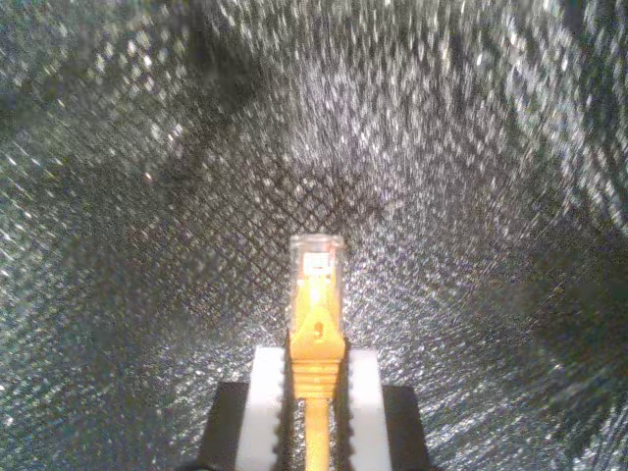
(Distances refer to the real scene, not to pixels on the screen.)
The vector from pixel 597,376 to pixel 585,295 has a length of 5 centimetres.
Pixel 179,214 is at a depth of 36 centimetres.
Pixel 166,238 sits 36 centimetres from the camera.
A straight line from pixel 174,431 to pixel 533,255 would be 25 centimetres long.
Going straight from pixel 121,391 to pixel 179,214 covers 11 centimetres.
